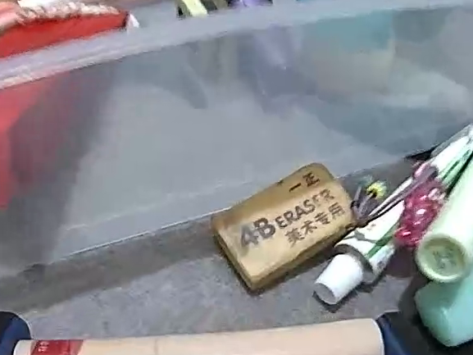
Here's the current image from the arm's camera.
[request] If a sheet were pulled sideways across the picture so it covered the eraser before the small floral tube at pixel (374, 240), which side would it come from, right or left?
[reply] Left.
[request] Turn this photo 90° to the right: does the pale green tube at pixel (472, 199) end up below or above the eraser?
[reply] Below.
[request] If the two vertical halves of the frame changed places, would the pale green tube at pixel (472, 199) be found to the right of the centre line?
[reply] No.
